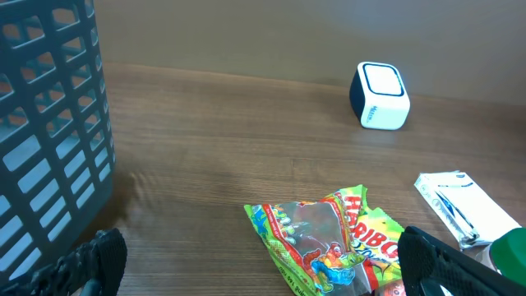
Measured at the fingertips, my distance to the green lid is 28.2 centimeters.
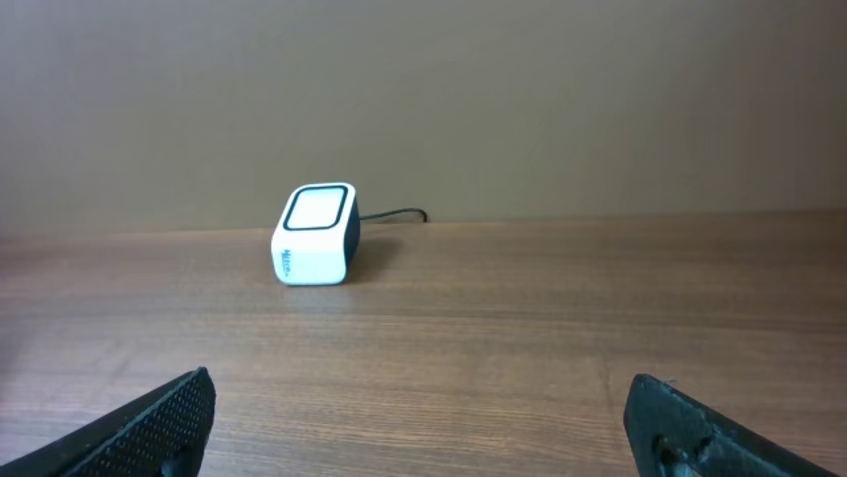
Measured at the fingertips, my distance to the white barcode scanner is 42.5 centimeters.
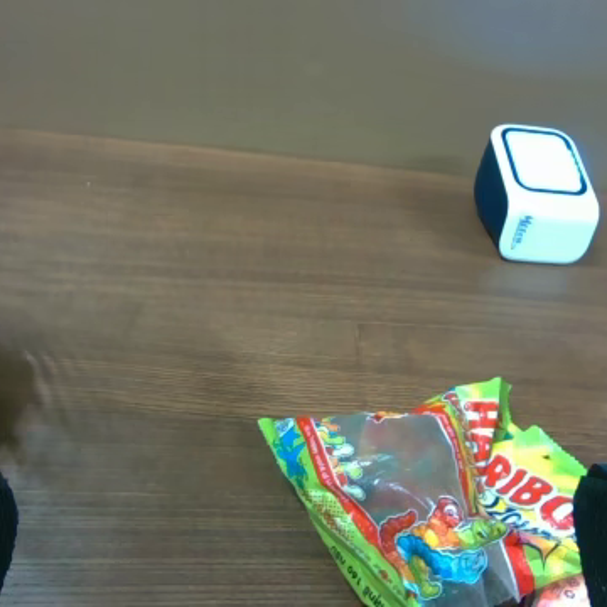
Measured at the fingertips, my distance to the Haribo bag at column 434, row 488 is 19.2 centimeters.
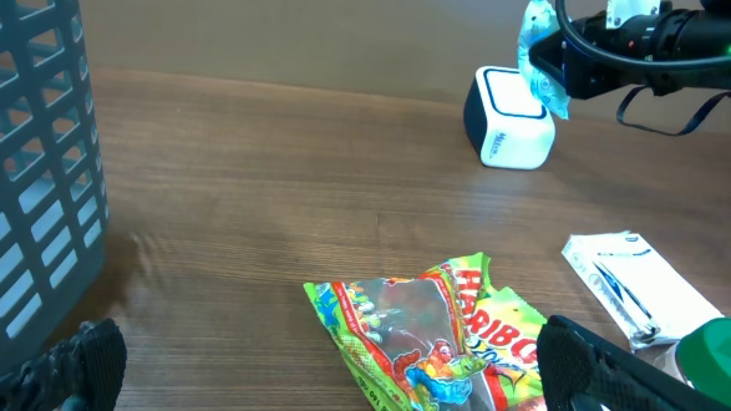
Measured at the fingertips, my distance to the green lid is 28.2 centimeters.
